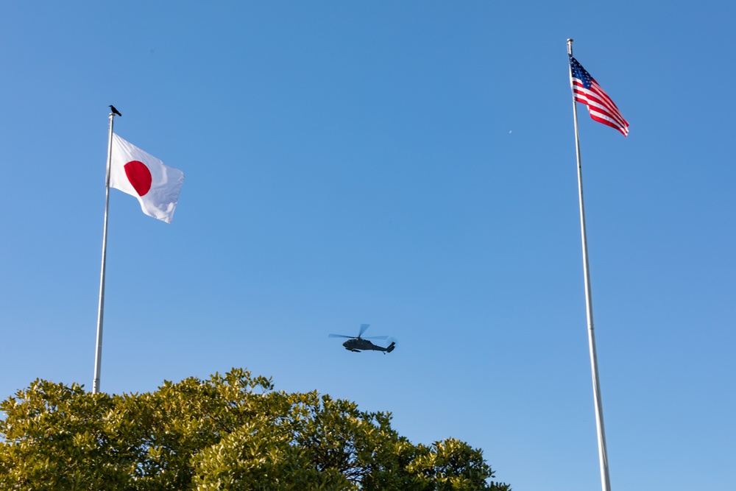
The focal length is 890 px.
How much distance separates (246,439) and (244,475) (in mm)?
845

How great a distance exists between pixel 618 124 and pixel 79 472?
55.8ft

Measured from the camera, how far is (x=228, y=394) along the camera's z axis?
21.6 meters

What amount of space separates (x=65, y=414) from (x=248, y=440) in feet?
16.9

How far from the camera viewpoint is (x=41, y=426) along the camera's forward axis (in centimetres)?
1973

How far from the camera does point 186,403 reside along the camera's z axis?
70.3ft

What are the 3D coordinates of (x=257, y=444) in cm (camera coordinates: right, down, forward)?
(-229, 412, 1842)

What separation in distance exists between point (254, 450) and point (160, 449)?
2738 mm

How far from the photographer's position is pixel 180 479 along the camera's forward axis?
64.1 ft

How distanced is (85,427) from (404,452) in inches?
292

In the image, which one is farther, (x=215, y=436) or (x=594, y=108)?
(x=594, y=108)

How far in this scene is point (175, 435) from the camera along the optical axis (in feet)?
66.8

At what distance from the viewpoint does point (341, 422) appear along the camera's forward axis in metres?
21.4

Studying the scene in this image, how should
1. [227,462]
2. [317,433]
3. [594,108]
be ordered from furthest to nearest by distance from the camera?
[594,108]
[317,433]
[227,462]

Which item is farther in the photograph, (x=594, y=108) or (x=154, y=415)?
(x=594, y=108)

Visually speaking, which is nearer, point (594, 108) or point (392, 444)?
point (392, 444)

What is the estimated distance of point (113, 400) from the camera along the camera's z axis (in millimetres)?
21734

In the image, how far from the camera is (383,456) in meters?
20.9

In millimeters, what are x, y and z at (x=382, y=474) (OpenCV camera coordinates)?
(330, 5266, 20531)

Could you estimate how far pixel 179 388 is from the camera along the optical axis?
22.5 metres

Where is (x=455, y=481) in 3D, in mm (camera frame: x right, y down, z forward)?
(2017, 5402, 20469)

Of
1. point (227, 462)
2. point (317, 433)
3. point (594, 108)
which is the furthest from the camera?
point (594, 108)

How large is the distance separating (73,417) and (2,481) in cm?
234
